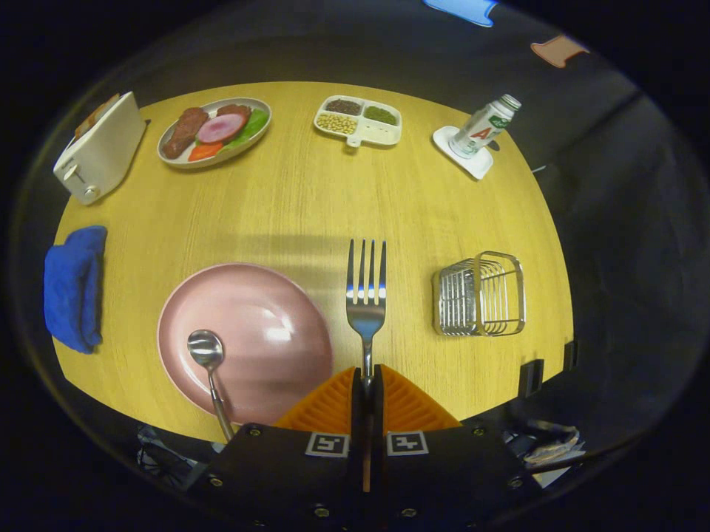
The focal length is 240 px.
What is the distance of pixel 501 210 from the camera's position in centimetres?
38.4

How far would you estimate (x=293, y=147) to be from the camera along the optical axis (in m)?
0.28

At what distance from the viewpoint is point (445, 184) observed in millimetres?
349

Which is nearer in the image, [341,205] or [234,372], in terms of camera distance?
[234,372]

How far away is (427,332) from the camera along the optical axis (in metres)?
0.29

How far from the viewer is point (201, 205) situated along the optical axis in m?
0.24

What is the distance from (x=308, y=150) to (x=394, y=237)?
0.19 metres

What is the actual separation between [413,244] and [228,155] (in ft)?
0.95

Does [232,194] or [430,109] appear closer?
[232,194]

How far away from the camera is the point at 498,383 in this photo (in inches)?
11.55

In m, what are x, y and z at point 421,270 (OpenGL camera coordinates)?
(0.089, -0.007, -0.310)

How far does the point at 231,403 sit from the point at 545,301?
0.57m

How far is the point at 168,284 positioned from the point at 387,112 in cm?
46.2

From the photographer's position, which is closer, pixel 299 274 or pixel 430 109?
pixel 299 274

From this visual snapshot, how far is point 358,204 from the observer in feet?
0.99

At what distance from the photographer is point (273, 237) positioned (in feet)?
0.88

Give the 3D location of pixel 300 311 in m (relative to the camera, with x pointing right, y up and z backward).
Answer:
(-0.057, -0.053, -0.238)

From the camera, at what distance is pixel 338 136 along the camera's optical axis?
307 millimetres

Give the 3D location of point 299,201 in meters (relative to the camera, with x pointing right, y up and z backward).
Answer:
(-0.070, 0.092, -0.280)

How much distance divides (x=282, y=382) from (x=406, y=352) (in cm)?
15.5

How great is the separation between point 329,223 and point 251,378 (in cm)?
22.8
